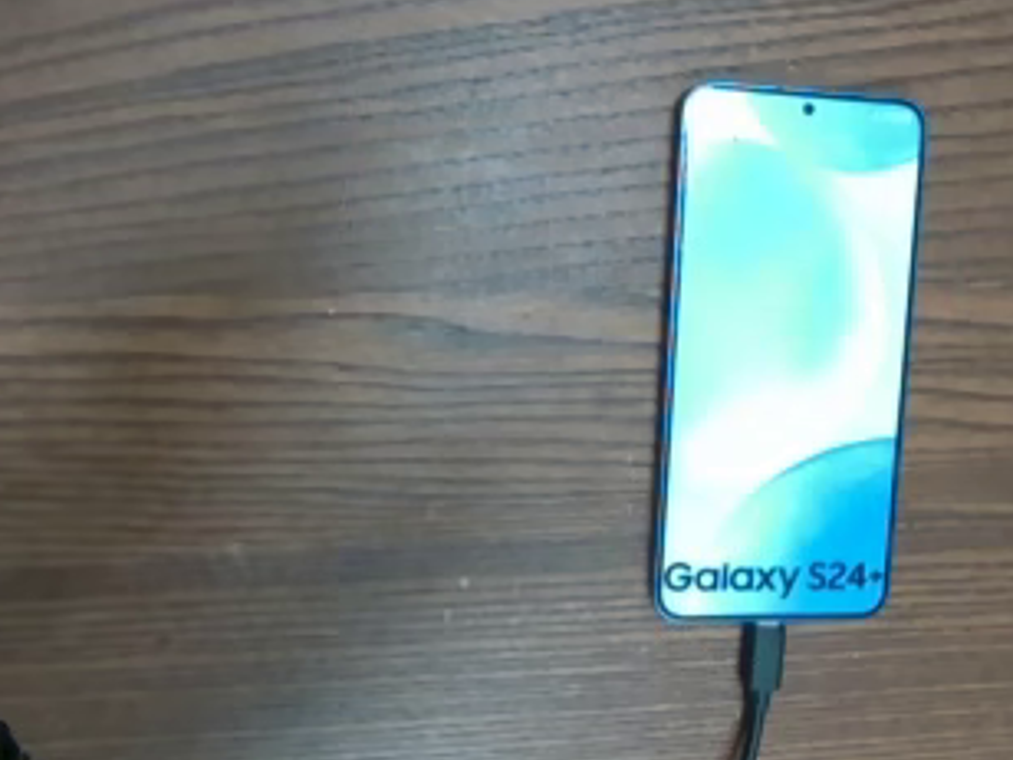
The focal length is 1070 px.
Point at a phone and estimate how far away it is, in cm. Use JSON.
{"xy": [800, 156], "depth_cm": 31.1}
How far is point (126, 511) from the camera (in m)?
0.296
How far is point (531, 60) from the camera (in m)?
0.302
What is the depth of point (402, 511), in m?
0.310
